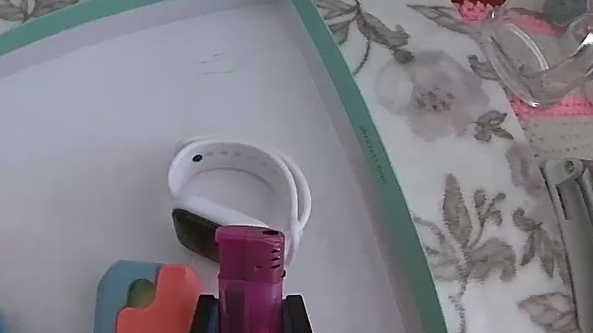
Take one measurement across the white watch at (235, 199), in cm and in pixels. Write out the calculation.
Physical size: about 5.0 cm
Edges: (172, 196), (310, 204)
Apparent size = sqrt((310 - 172)^2 + (204 - 196)^2) = 138 px
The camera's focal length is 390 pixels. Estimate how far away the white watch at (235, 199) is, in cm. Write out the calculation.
Depth = focal length * physical size / apparent size = 390 * 5.0 / 138 = 14.1 cm
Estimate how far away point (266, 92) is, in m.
0.18
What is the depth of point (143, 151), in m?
0.17
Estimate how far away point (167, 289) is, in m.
0.14
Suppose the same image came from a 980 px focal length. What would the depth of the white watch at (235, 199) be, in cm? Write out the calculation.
Depth = focal length * physical size / apparent size = 980 * 5.0 / 138 = 35.5 cm
